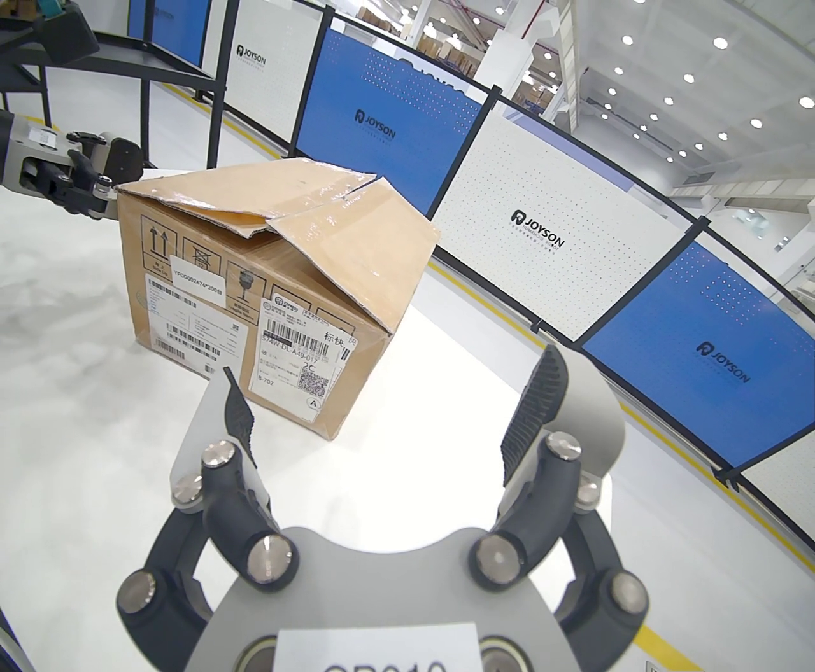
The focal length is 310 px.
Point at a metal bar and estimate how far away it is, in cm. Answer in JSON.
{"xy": [323, 28], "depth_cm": 222.4}
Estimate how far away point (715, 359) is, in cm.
186.3
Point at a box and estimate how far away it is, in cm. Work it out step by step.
Location: (284, 273)
Opposite edges: (118, 188), (396, 329)
Size in pixels = √((396 - 118)² + (329 - 188)²) = 312 px
Actual size ≈ 24.2 cm
Depth = focal length · actual size / size in pixels = 310 · 24.2 / 312 = 24.0 cm
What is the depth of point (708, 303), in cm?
178.9
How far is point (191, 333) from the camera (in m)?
0.298
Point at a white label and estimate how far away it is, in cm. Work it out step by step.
Location: (301, 356)
Opposite edges: (258, 338), (335, 382)
Size in pixels = √((335 - 258)² + (382 - 338)²) = 89 px
Actual size ≈ 8.0 cm
Depth = focal length · actual size / size in pixels = 310 · 8.0 / 89 = 27.9 cm
